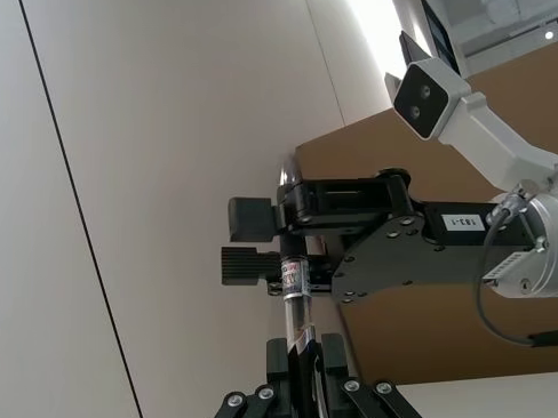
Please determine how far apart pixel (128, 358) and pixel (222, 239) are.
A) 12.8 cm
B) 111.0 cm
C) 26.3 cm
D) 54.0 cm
C

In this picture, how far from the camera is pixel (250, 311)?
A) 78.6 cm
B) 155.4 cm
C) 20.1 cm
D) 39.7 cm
A

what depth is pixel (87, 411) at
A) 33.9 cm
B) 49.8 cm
B

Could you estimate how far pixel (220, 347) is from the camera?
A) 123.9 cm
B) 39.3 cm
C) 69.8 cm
C

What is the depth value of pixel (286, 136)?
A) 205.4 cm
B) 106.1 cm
B

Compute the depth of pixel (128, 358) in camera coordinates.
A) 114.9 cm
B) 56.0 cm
B

